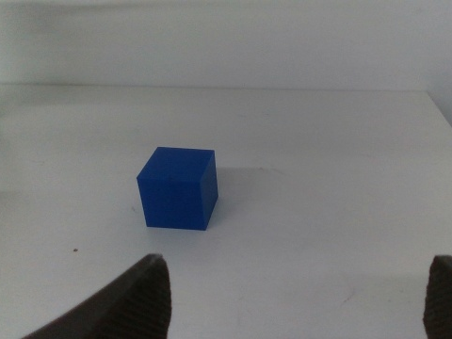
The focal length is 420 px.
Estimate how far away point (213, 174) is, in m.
0.372
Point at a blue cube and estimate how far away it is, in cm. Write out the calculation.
Position in the image: (178, 174)
Opposite edges: (175, 227), (179, 148)
Size in pixels = √((179 - 175)² + (227 - 148)²) = 79 px
True size ≈ 6.8 cm
Distance from the camera = focal length · true size / size in pixels = 420 · 6.8 / 79 = 36.2 cm
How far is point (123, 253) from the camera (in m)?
0.337
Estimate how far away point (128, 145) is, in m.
0.485
